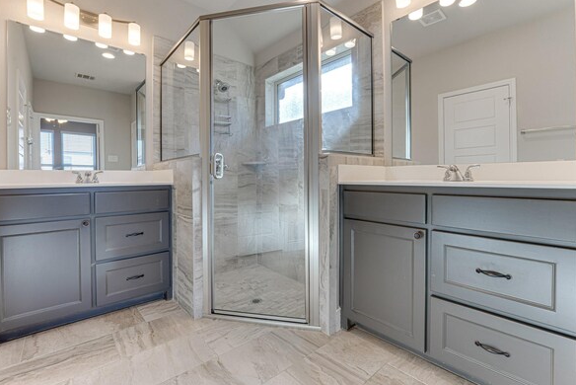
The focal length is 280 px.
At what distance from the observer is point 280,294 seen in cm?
206

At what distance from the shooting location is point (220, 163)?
6.28ft

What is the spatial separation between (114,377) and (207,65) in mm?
1832

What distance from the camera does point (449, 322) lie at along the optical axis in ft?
4.09

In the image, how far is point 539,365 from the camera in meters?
1.03

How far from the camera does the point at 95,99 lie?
6.99 feet

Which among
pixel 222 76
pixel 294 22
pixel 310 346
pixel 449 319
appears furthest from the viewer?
pixel 222 76

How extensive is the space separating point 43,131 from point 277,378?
2.26 metres

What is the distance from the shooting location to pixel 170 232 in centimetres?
206

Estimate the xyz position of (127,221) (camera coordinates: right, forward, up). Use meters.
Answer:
(-1.10, 1.87, -0.20)

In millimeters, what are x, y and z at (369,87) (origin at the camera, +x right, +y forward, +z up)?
(592, 2042, 771)

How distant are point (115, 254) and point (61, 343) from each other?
531 millimetres

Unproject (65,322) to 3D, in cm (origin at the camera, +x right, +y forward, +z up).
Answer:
(-136, 168, -79)

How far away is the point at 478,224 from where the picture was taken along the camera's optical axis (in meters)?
1.15

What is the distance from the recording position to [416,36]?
1804mm

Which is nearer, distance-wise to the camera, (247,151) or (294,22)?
(294,22)

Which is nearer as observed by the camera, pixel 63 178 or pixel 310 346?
pixel 310 346

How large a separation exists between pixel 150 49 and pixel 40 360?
232 cm

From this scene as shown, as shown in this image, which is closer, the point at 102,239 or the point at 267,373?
the point at 267,373

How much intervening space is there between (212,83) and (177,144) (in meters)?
0.68

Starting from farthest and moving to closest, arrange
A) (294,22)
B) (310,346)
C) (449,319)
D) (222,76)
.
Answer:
(222,76) → (294,22) → (310,346) → (449,319)

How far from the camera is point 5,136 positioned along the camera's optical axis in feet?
5.72

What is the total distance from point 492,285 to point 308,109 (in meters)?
1.25
